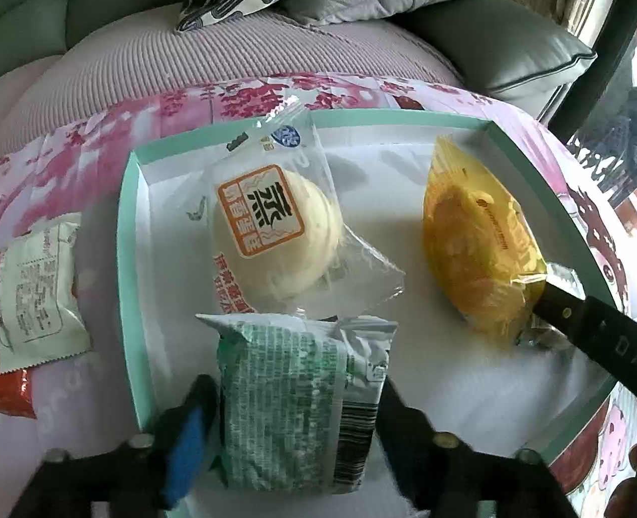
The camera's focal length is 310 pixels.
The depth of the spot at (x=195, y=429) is 7.7 cm.
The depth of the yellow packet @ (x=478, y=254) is 12.8 cm.
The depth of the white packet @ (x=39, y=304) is 10.5 cm.
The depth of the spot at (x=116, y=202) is 16.4 cm.
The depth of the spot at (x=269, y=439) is 8.6 cm.
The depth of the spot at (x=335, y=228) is 12.0 cm.
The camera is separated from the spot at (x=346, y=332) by 9.9 cm.
